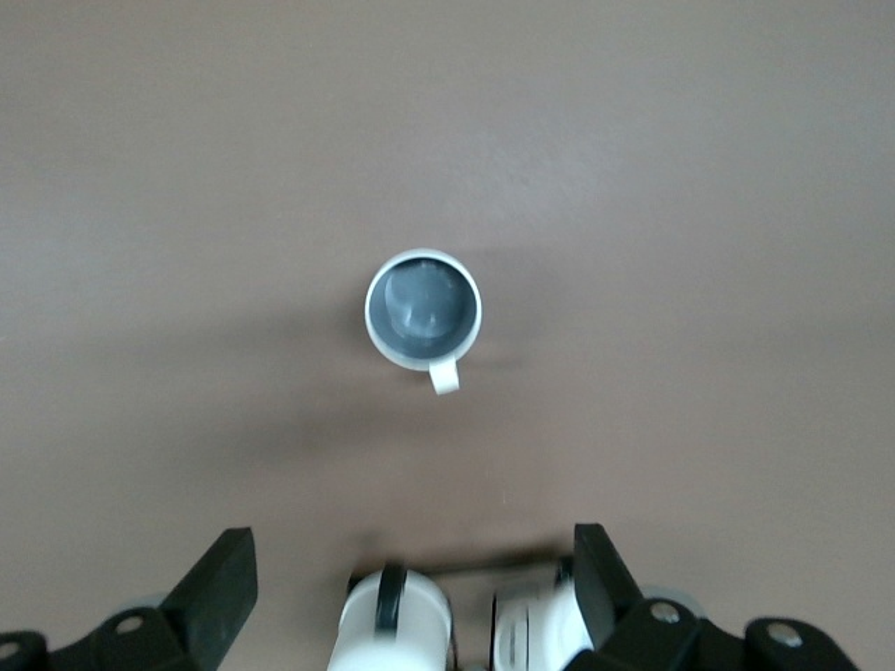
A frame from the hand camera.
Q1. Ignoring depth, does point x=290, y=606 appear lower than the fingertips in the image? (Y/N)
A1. Y

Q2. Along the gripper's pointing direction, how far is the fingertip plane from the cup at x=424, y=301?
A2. approximately 30.9 centimetres

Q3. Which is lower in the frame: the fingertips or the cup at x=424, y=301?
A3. the fingertips

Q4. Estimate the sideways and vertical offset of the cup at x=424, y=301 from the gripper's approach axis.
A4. 0.9 centimetres to the left, then 5.6 centimetres up

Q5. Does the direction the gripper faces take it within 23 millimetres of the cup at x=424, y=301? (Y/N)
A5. N

